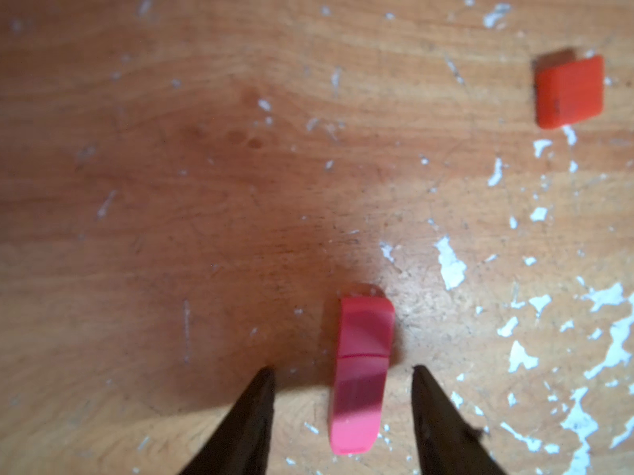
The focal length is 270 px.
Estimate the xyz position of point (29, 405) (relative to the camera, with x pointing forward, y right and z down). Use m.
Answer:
(0.096, -0.091, 0.050)

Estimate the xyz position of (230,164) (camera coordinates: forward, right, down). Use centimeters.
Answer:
(8.0, -2.5, -2.0)

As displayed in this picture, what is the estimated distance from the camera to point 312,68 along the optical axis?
0.07 meters

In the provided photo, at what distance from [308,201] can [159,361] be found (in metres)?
0.07

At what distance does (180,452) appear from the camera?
105 mm

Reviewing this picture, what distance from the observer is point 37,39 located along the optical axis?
70 mm

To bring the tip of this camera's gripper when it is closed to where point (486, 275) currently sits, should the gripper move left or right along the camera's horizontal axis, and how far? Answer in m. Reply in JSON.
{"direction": "right", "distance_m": 0.054}

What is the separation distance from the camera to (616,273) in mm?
97

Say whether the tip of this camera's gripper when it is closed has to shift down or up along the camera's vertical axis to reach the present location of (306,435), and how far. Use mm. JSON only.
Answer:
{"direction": "down", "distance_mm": 25}

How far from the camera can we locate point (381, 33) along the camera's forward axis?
0.237ft

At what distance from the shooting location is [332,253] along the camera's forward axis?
88 mm

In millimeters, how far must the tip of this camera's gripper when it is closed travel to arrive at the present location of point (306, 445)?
34

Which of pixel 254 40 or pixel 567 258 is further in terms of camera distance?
pixel 567 258

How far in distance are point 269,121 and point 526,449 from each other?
172 mm

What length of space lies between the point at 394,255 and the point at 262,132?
5.6 cm

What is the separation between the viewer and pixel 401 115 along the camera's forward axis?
78mm

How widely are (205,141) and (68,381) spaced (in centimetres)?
8.5

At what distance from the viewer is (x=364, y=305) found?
8.8cm

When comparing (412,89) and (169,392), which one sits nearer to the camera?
(412,89)

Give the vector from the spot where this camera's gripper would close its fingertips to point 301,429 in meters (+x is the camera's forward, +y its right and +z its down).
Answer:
(0.010, -0.015, 0.022)

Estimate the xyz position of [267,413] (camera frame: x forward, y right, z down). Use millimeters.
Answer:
(96, -17, 57)

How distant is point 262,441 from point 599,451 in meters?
0.17

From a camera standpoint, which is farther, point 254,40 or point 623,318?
point 623,318

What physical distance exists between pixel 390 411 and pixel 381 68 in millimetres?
117

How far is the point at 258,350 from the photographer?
9.6cm
